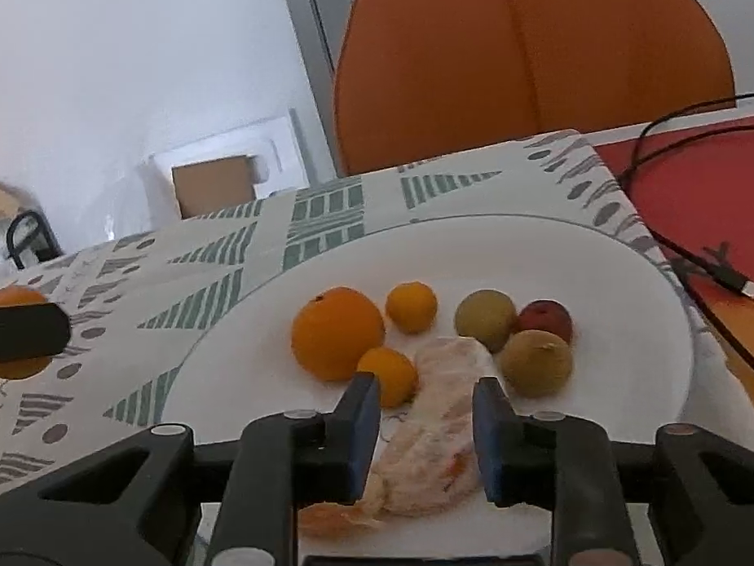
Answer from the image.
what depth is the small orange fruit at 340,324 at
Options: 497 millimetres | 258 millimetres
258 millimetres

What's the minimum gripper opening that fits around the brownish fruit at 535,360 in millimeters? Roughly is fine.
28 millimetres.

How far is the white plate at 634,357 from the small orange fruit at 340,324?
Options: 176 millimetres | 85 millimetres | 59 millimetres | 122 millimetres
122 millimetres

